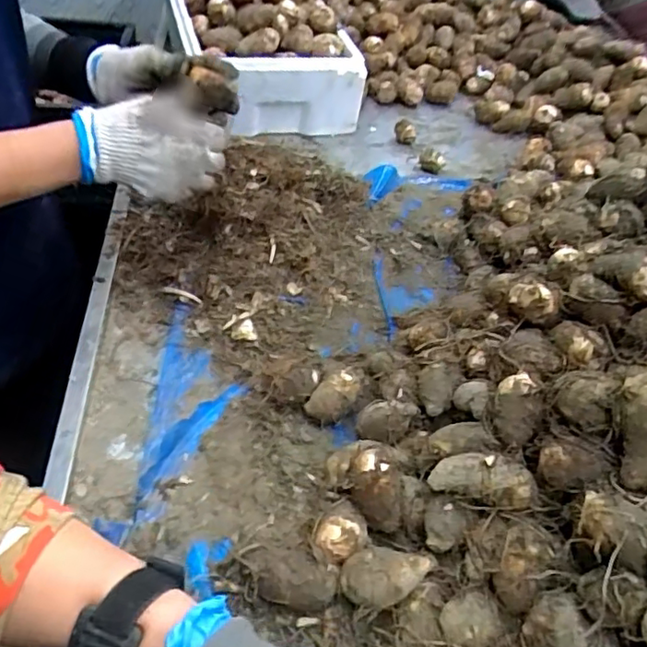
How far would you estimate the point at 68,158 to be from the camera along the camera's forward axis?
1.761 ft

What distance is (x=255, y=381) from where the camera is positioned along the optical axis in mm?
607

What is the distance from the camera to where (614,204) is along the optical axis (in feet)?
2.055

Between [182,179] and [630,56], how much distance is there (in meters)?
1.151

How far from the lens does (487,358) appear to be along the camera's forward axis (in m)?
0.538

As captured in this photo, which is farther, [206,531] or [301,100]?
[301,100]

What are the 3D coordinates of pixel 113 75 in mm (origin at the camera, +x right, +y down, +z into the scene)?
(-241, -286, 675)

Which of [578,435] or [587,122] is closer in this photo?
[578,435]

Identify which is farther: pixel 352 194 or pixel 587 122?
pixel 587 122

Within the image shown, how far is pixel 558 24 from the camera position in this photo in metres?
1.311

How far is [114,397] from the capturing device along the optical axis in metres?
0.587

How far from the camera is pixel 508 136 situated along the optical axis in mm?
1137

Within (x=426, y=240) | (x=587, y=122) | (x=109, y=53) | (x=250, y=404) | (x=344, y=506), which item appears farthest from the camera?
(x=587, y=122)

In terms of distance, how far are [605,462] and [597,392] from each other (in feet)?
0.162

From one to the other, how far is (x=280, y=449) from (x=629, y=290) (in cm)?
32.8

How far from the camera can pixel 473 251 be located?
2.553 feet

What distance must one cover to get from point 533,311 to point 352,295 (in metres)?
0.253

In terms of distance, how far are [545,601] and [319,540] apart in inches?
6.62

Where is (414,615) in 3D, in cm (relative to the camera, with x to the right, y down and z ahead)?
(6.8, 21.8, 43.7)

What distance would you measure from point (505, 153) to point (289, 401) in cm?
73.1

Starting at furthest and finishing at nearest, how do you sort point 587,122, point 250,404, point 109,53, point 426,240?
1. point 587,122
2. point 426,240
3. point 109,53
4. point 250,404

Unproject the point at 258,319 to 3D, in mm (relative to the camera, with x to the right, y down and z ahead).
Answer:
(-75, -5, 673)

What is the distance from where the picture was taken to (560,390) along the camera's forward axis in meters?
0.436
